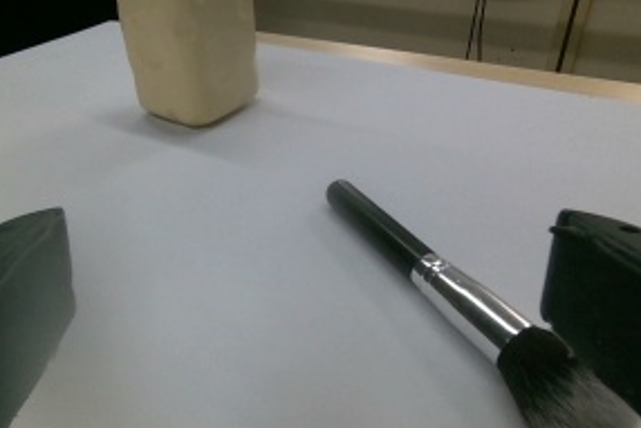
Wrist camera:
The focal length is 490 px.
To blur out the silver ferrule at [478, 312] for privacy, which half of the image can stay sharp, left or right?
left
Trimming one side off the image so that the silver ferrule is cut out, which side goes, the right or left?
right
